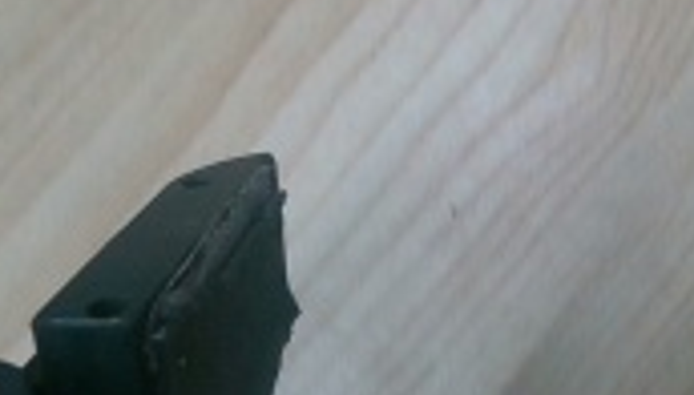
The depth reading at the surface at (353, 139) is one hundred fifty-six millimetres.
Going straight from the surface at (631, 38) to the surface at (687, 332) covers fifty-one millimetres.
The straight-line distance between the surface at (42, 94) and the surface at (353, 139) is sixty-nine millimetres.
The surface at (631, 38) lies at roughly one hundred forty-two millimetres from the camera.
